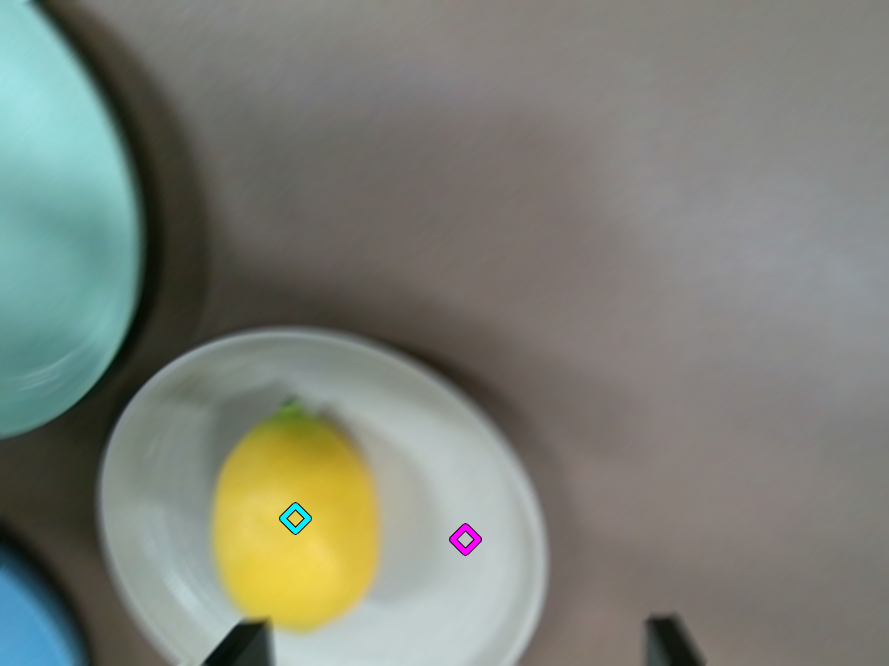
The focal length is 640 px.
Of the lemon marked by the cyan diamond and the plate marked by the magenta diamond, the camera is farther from the plate.
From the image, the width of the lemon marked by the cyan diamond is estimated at 74 mm.
